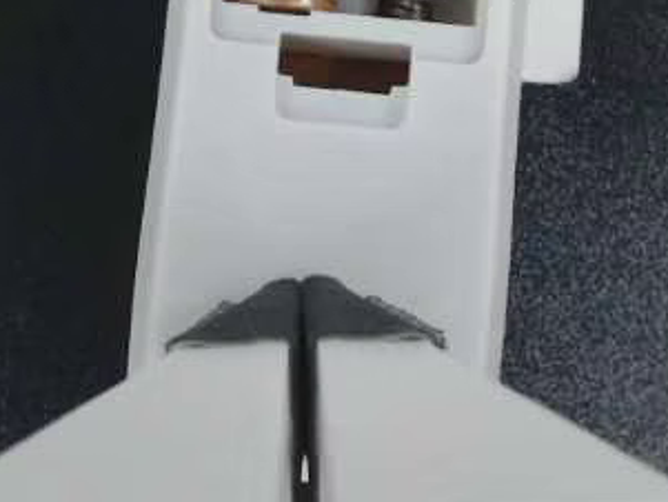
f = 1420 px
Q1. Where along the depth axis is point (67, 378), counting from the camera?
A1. The z-distance from the camera to point (67, 378) is 18.9 cm.

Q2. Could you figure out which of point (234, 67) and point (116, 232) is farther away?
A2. Ranking point (234, 67) and point (116, 232) by depth, the farther comes out as point (116, 232).

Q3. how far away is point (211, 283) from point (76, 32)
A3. The straight-line distance between point (76, 32) and point (211, 283) is 4.7 cm.

